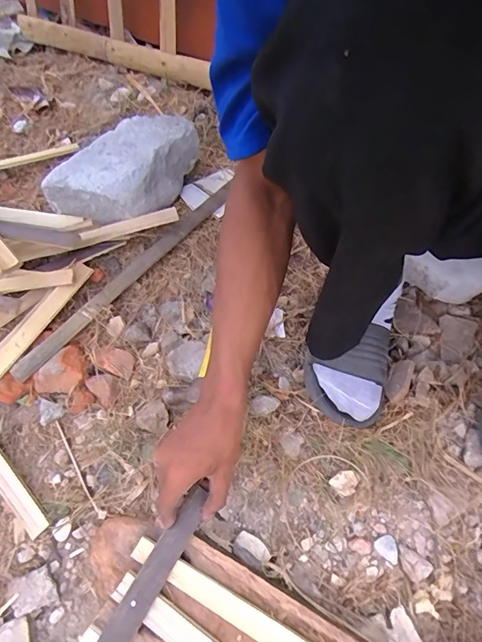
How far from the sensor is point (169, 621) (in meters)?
0.384

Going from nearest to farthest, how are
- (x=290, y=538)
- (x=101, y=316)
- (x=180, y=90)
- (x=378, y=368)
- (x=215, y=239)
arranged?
(x=290, y=538) → (x=378, y=368) → (x=101, y=316) → (x=215, y=239) → (x=180, y=90)

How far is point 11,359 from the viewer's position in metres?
0.554

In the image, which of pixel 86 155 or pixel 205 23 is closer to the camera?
pixel 86 155

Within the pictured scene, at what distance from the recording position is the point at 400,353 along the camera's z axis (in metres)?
0.568

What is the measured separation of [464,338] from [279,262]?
0.332 meters

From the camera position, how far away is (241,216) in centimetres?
38.7

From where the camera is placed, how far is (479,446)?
1.626 ft

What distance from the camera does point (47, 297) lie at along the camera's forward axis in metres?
0.583

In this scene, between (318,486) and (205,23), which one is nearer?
(318,486)

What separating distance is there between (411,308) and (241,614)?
0.458 meters

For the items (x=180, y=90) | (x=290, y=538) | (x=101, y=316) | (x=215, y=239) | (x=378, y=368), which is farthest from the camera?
(x=180, y=90)

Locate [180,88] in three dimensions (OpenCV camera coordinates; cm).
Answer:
(-13.5, -52.1, 89.8)

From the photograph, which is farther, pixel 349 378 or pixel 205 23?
pixel 205 23

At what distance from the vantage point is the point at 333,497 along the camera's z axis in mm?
465

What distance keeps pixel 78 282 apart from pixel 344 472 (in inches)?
17.84

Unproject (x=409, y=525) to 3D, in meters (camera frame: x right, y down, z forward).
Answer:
(0.192, 0.234, 0.458)

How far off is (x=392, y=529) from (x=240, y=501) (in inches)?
6.96

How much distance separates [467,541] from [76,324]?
0.559 metres

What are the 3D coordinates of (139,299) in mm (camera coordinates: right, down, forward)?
(-157, -33, 619)

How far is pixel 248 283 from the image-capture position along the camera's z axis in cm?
39.3

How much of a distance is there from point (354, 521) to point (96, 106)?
3.132ft

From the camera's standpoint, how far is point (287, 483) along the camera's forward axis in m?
0.476
